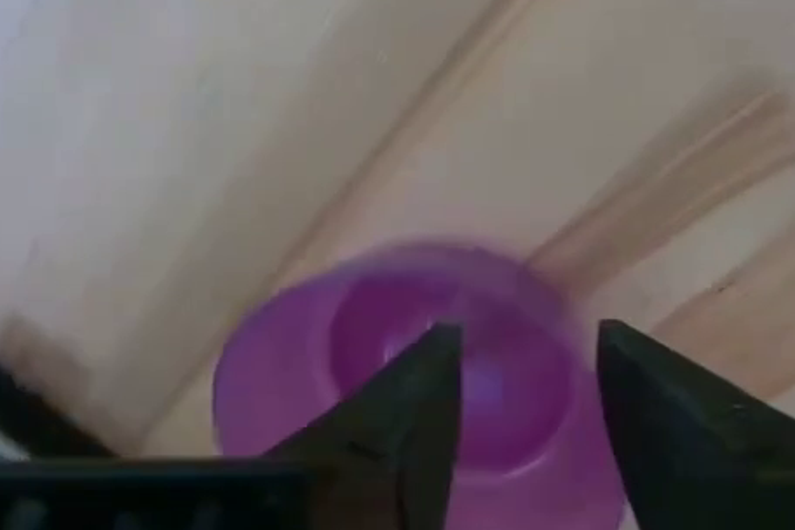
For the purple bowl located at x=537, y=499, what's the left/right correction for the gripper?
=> right by 1.0 cm
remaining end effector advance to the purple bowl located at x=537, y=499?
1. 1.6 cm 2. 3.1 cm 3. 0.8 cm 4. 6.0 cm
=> 4
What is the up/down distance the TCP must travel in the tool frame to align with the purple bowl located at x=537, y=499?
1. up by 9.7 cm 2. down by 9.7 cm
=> 2
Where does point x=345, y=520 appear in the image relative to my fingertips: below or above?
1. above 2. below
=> 2
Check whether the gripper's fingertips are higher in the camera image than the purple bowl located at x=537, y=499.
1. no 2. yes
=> 2
